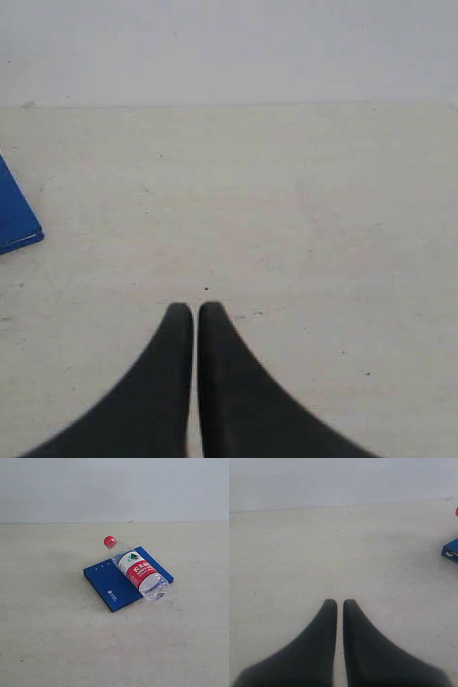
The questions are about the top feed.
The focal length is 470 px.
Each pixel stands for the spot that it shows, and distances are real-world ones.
Operator: Say how far the spot at <40, 427> is from the spot at <212, 213>. A rough figure will do. Say it as you would aloud.
Robot: nine inches
Operator: Okay, the spot at <40, 427> versus the spot at <361, 316>: which one's closer to the camera?
Robot: the spot at <40, 427>
Operator: So which is further, the spot at <319, 335> or the spot at <301, 187>?
Robot: the spot at <301, 187>
Operator: Estimate the true distance between the spot at <301, 187> and the spot at <361, 316>. A rough figure will do. Say it as you would aloud.
Robot: seven inches
Operator: How far is the spot at <212, 213> from me, looking through this camera? A rough figure will do. Say it as you would aloud.
Robot: eighteen inches
Operator: Need the closer of the spot at <431, 151> and the spot at <72, 344> to the camera.
Robot: the spot at <72, 344>
Operator: Please give distance of the spot at <431, 151> from the spot at <319, 335>. A rough figure will do. Say it as you would aloud.
Robot: thirteen inches
